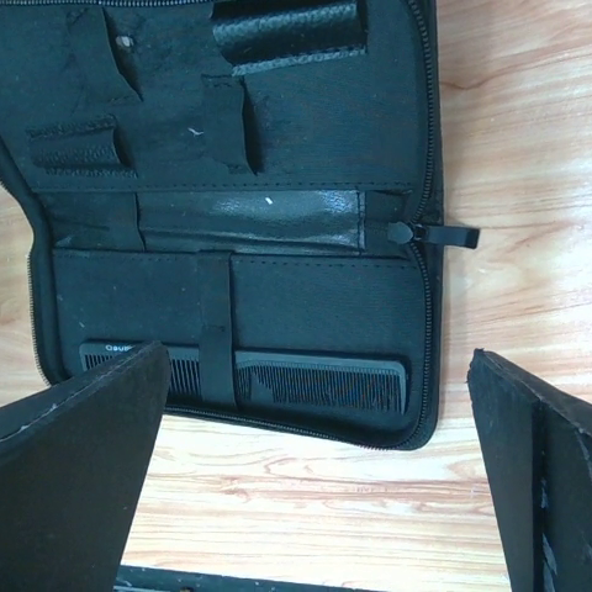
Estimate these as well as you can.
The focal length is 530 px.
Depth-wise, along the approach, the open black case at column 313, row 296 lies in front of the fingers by 74 mm.
